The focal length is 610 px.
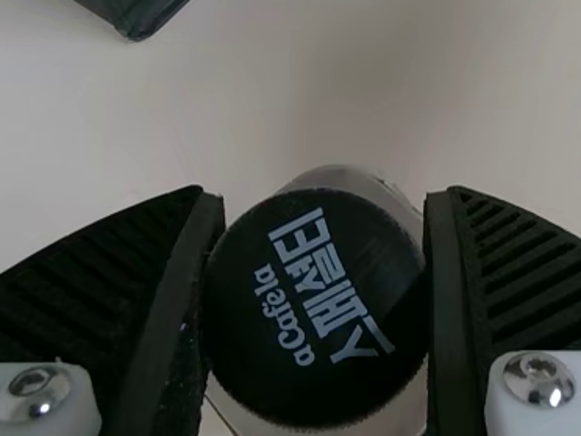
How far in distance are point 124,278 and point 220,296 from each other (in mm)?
16

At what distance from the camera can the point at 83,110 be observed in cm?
33.4

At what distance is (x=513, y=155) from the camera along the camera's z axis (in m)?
0.29

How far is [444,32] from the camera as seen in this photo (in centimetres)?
31.5

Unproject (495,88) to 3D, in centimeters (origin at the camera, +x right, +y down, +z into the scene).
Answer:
(10.6, -6.7, 30.0)

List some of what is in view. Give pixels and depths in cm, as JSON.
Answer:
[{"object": "coffee bottle", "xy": [316, 310], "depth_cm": 10.1}]

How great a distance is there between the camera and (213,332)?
10.7 cm

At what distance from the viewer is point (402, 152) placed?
298 millimetres

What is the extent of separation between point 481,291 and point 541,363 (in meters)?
0.02

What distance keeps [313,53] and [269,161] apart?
6.6 centimetres

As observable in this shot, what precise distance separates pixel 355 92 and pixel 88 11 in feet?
0.54

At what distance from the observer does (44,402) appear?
0.236 ft

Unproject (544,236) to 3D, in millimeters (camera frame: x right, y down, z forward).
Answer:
(44, 3, 102)

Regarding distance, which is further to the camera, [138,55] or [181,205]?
[138,55]

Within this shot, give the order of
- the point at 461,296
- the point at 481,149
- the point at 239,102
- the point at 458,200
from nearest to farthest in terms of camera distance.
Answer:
the point at 461,296
the point at 458,200
the point at 481,149
the point at 239,102

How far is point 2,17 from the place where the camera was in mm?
363

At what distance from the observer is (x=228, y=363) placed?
0.11 metres

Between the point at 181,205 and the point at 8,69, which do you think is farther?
the point at 8,69
